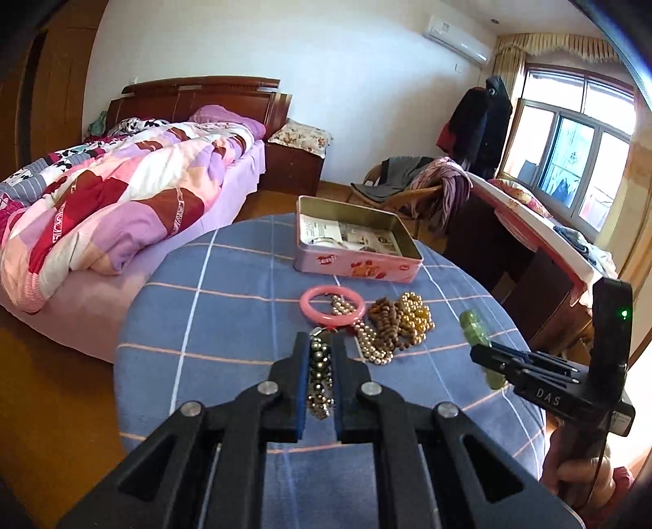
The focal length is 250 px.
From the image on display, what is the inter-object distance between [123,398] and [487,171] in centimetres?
257.2

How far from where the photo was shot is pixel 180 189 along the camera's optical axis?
0.609 metres

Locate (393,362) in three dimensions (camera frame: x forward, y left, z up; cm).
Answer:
(25.9, -8.5, -9.6)

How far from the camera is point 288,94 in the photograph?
180.2 centimetres

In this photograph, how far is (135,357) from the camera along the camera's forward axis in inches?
6.98

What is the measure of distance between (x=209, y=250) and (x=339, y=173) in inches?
93.16

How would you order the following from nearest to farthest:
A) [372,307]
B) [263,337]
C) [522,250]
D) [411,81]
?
[263,337], [372,307], [522,250], [411,81]

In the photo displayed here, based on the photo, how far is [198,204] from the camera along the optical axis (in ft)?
2.126

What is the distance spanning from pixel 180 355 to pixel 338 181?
99.83 inches

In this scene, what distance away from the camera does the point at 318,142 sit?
1927mm

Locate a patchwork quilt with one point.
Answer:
[110,203]

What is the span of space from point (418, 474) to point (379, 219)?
47.6 cm

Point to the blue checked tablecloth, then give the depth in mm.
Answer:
(227, 309), 264 mm

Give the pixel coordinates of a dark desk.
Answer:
(529, 260)

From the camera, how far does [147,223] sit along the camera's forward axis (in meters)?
0.464

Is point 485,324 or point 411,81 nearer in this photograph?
point 485,324

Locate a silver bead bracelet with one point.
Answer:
(320, 378)

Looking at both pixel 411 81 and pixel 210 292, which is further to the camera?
pixel 411 81

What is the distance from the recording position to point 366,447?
0.173m

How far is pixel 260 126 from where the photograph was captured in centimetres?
176.2

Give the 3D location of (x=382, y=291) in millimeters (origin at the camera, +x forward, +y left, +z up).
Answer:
(360, -95, -21)
